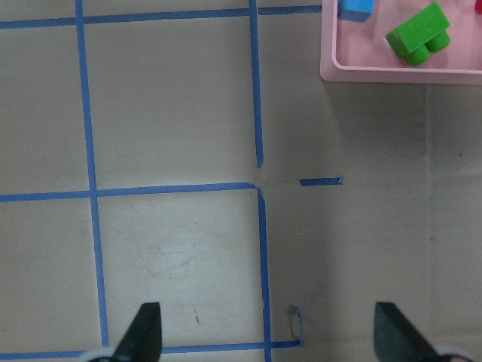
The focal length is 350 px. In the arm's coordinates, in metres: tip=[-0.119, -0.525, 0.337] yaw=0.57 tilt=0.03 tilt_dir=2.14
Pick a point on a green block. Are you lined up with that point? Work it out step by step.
Green block: pixel (420, 35)
Going straight down, the gripper lands at: (251, 205)
Error right in the picture: about 0.220 m
Error up in the picture: about 0.223 m
Picture right, in the arm's axes = (cos(yaw), sin(yaw)) = (cos(0.57), sin(0.57)) = (0.842, 0.540)
Picture up, in the arm's axes = (-sin(yaw), cos(yaw)) = (-0.540, 0.842)
Move = error right * picture right + error up * picture up = 0.220 * (0.842, 0.540) + 0.223 * (-0.540, 0.842) = (0.065, 0.307) m
Target = tip + move = (-0.119, -0.525) + (0.065, 0.307) = (-0.054, -0.218) m
Distance to move = sqrt(0.065^2 + 0.307^2) = 0.314 m
Lined up (within 0.02 m)? 0.314 >= 0.02, so no
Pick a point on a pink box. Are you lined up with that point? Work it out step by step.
Pink box: pixel (357, 54)
Going straight down, the gripper lands at: (251, 205)
Error right in the picture: about 0.148 m
Error up in the picture: about 0.209 m
Picture right, in the arm's axes = (cos(yaw), sin(yaw)) = (cos(0.57), sin(0.57)) = (0.842, 0.540)
Picture up, in the arm's axes = (-sin(yaw), cos(yaw)) = (-0.540, 0.842)
Move = error right * picture right + error up * picture up = 0.148 * (0.842, 0.540) + 0.209 * (-0.540, 0.842) = (0.012, 0.256) m
Target = tip + move = (-0.119, -0.525) + (0.012, 0.256) = (-0.107, -0.269) m
Distance to move = sqrt(0.012^2 + 0.256^2) = 0.256 m
Lined up (within 0.02 m)? 0.256 >= 0.02, so no
